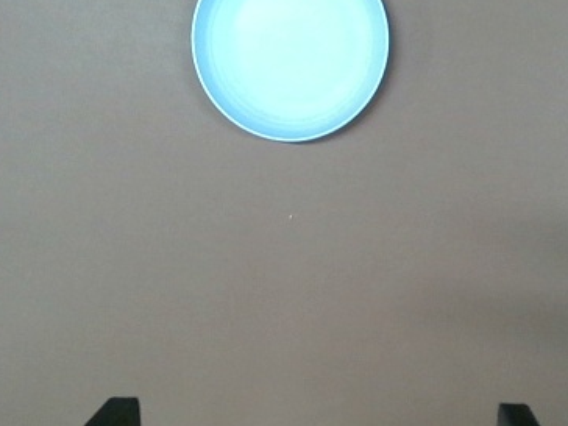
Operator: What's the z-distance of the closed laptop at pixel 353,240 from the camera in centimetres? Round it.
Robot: No closed laptop visible.
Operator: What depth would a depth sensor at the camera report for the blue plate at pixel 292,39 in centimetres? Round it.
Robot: ~62 cm.
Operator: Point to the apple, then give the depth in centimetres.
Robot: Not visible.
